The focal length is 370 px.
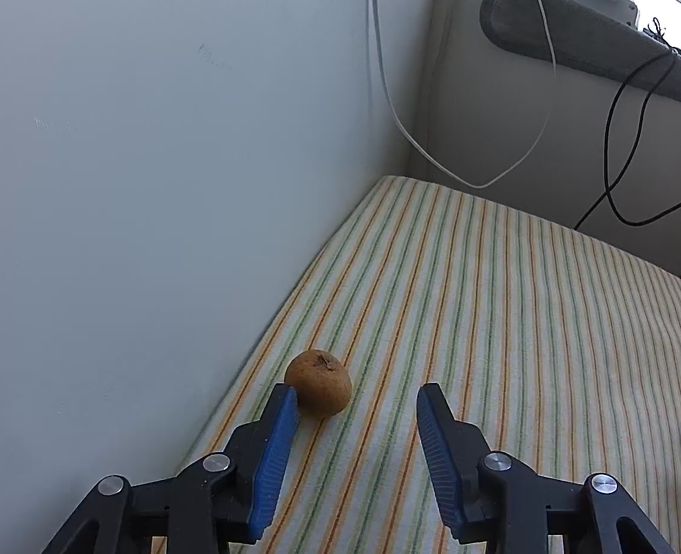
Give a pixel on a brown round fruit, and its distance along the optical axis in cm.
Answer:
(318, 383), 12.8 cm

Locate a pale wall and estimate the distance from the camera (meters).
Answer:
(127, 172), 0.067 meters

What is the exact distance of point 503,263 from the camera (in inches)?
8.32

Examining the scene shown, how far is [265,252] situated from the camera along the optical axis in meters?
0.143

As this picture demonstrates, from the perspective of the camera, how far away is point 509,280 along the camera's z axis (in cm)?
20.0

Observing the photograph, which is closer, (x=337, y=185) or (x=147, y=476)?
(x=147, y=476)

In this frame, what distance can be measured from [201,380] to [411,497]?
8.8cm

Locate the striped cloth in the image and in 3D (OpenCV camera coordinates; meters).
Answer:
(513, 320), at (0.092, 0.023, 0.177)

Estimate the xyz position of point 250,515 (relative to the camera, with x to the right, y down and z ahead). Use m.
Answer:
(-0.020, 0.051, 0.064)

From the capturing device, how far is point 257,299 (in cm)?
14.8

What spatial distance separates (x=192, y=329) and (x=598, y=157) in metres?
0.404

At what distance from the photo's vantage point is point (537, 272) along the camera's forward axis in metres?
0.208

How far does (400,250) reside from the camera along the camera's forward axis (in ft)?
0.701

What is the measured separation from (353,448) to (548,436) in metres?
0.087

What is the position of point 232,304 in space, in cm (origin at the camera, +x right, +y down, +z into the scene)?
(-4.0, 1.0, 12.9)

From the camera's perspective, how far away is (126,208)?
70 millimetres

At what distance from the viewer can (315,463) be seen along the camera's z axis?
4.83 inches

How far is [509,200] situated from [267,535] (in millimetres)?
399

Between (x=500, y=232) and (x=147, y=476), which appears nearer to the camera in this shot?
(x=147, y=476)

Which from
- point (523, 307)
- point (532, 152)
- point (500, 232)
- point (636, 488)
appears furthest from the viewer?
point (532, 152)
